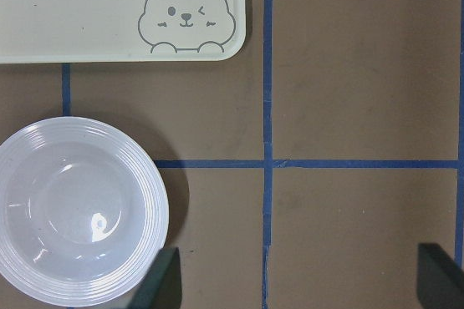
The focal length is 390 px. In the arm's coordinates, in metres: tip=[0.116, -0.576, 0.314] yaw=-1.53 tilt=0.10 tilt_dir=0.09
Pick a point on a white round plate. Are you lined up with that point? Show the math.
White round plate: at (84, 210)
Where the gripper would land: (280, 164)
Gap right in the image ≈ -0.240 m
Gap up in the image ≈ -0.052 m
Image right, in the arm's axes = (cos(yaw), sin(yaw)) = (cos(-1.53), sin(-1.53)) = (0.041, -0.999)
Image up, in the arm's axes = (-sin(yaw), cos(yaw)) = (0.999, 0.041)
Move = gap right × image right + gap up × image up = -0.240 × (0.041, -0.999) + (-0.052) × (0.999, 0.041) = (-0.062, 0.238) m
Target = tip + move = (0.116, -0.576) + (-0.062, 0.238) = (0.054, -0.338) m
Distance to move = √((-0.062)² + 0.238²) = 0.246 m
Lined up (within 0.02 m)? 0.246 ≥ 0.02, so no
